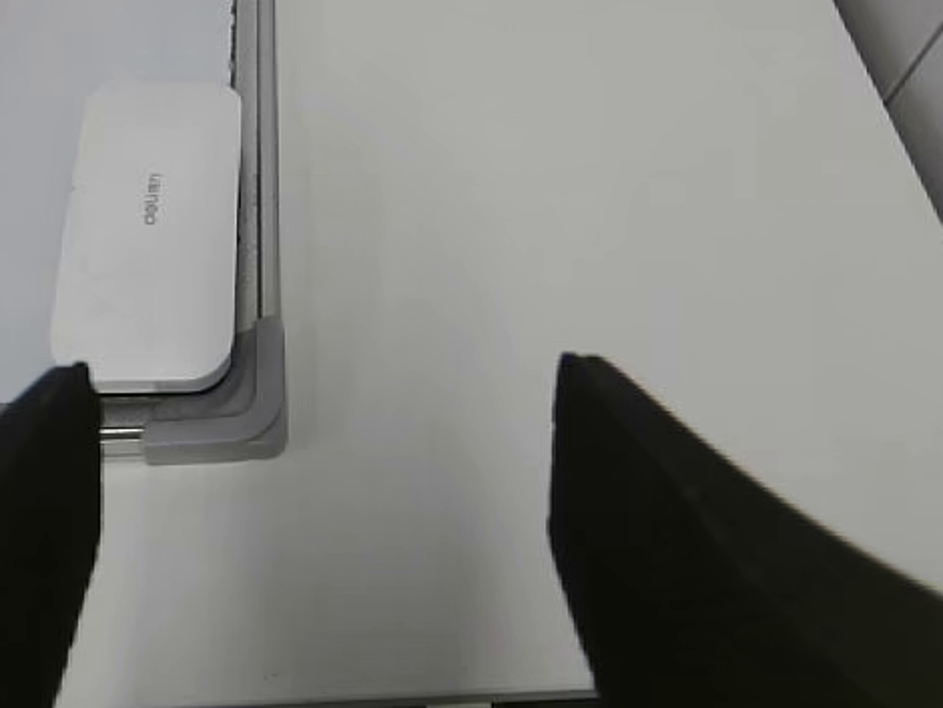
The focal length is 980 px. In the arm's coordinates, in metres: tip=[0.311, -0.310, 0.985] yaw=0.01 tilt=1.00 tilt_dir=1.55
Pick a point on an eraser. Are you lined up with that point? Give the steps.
Eraser: pixel (153, 233)
Spot straight below the gripper: (280, 684)
Gap right in the image ~ -0.049 m
Gap up in the image ~ 0.142 m
Image right, in the arm's axes = (cos(yaw), sin(yaw)) = (cos(0.01), sin(0.01)) = (1.000, 0.010)
Image up, in the arm's axes = (-sin(yaw), cos(yaw)) = (-0.010, 1.000)
Move = gap right * image right + gap up * image up = -0.049 * (1.000, 0.010) + 0.142 * (-0.010, 1.000) = (-0.050, 0.142) m
New position = tip + move = (0.311, -0.310) + (-0.050, 0.142) = (0.261, -0.168) m
Length of the move = sqrt((-0.050)**2 + 0.142**2) = 0.151 m
Lined up (within 0.02 m)? 0.151 >= 0.02, so no
